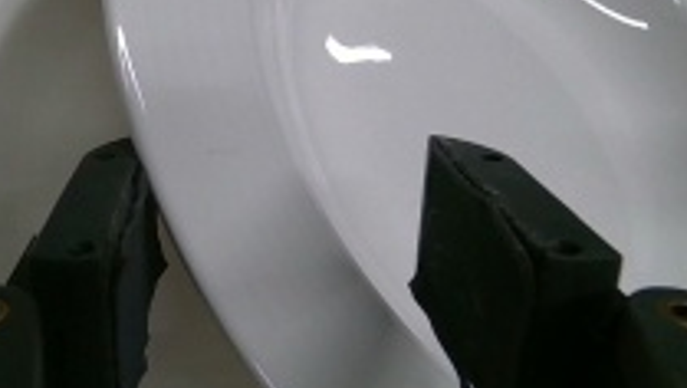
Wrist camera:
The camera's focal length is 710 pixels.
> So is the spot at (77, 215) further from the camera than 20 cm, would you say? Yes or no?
no
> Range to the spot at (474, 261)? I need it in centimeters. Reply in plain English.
Looks like 8.4 cm.
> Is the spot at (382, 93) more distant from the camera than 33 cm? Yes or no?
no
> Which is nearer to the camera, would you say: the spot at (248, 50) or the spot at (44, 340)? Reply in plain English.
The spot at (44, 340) is closer to the camera.
